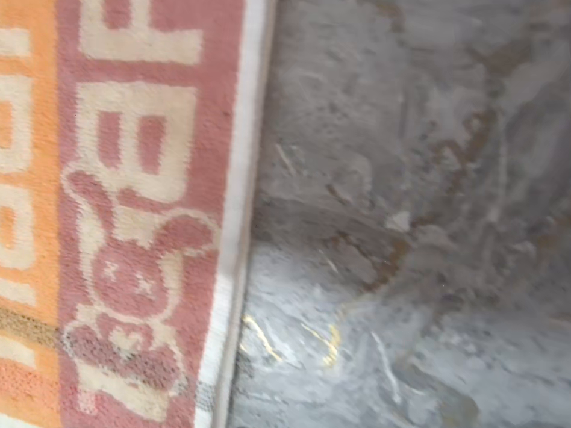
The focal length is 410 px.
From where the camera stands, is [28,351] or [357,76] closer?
[357,76]

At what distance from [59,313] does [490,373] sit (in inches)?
5.61

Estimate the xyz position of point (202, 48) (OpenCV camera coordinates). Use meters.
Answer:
(-0.024, -0.045, 0.116)

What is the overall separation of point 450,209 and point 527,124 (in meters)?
0.025

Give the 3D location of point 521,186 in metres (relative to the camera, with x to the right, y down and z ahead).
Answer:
(0.055, -0.006, 0.125)

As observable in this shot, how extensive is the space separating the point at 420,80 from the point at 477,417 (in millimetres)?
92

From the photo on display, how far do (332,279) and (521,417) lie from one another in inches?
2.38

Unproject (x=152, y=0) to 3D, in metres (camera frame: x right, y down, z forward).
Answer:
(-0.039, -0.060, 0.115)

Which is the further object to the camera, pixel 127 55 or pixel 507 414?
pixel 507 414

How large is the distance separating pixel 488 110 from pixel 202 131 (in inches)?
2.86

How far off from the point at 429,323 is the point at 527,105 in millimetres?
59

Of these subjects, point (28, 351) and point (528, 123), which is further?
point (28, 351)

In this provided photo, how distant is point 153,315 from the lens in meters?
0.137

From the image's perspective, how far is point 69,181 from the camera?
0.425 feet

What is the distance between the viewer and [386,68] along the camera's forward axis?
122 mm

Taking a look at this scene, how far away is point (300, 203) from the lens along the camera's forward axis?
0.132m

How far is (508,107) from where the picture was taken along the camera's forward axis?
0.122 meters

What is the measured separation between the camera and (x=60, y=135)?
126 mm

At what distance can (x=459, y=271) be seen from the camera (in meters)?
0.131

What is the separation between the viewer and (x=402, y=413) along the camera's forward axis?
0.143 m

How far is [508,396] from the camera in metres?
0.138
